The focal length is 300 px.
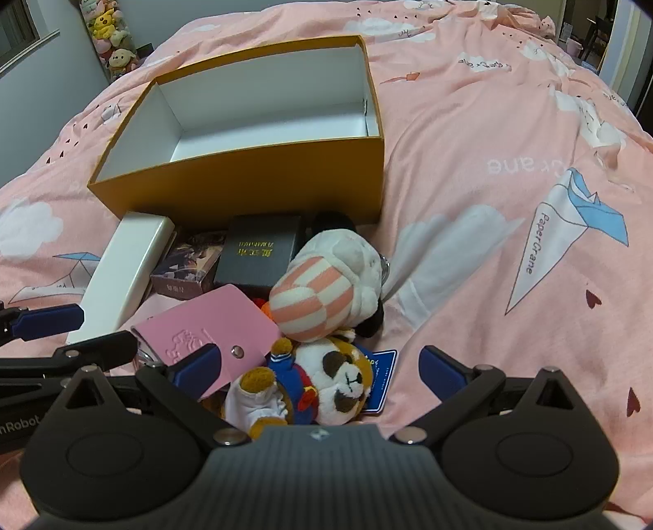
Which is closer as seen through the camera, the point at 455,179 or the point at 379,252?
the point at 455,179

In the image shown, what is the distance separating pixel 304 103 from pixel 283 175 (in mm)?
227

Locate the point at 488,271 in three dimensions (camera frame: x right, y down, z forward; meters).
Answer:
(0.128, 0.004, 0.221)

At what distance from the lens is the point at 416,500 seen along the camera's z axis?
36 millimetres

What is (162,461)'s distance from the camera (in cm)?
4.2

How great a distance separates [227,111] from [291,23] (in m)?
0.370

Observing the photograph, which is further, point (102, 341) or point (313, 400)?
point (313, 400)

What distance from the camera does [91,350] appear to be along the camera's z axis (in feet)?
0.304

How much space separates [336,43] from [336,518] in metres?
0.429

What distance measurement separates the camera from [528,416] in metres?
0.053

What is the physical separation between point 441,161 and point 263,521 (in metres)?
0.313

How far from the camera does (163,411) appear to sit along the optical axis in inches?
2.41

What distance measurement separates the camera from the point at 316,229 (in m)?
0.279

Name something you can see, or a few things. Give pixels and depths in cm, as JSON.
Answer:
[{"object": "panda plush", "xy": [326, 384], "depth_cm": 20.4}]

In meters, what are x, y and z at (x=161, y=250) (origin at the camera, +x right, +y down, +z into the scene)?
(-0.164, -0.016, 0.276)

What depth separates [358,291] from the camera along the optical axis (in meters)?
0.236

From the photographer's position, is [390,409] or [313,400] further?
[390,409]

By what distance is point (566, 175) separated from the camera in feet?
0.650
